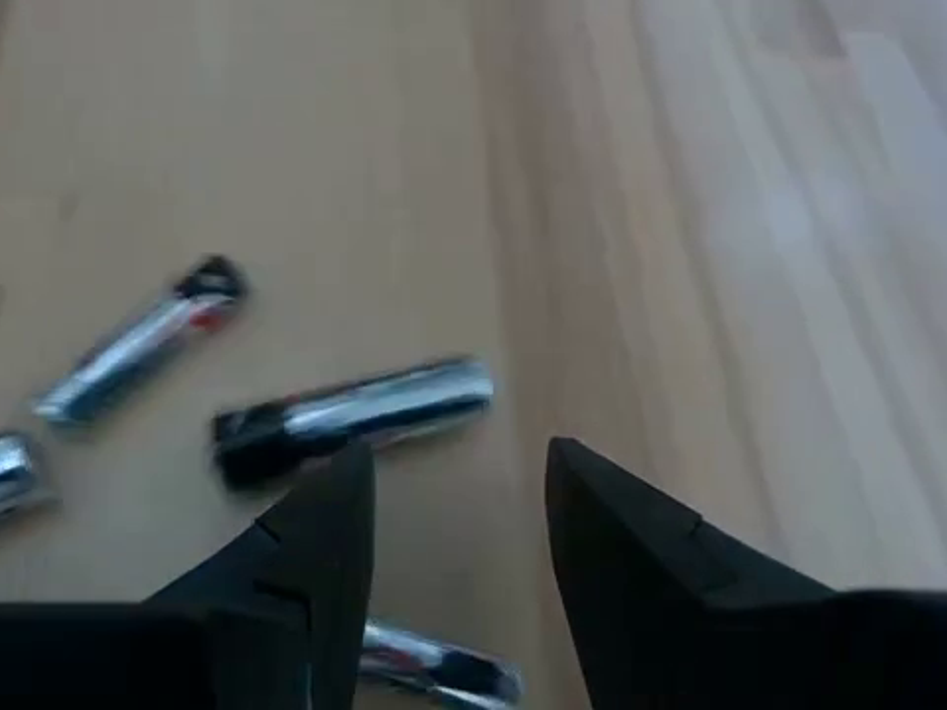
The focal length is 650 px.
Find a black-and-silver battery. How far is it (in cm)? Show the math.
Location: (389, 407)
Edges: (213, 455), (491, 386)
Apparent size = √((491 - 213)² + (455 - 386)²) = 286 px
True size ≈ 5.2 cm
Distance from the camera = focal length · true size / apparent size = 650 · 5.2 / 286 = 11.8 cm
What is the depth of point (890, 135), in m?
0.18
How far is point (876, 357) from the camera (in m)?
0.14
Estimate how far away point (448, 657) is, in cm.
10.5
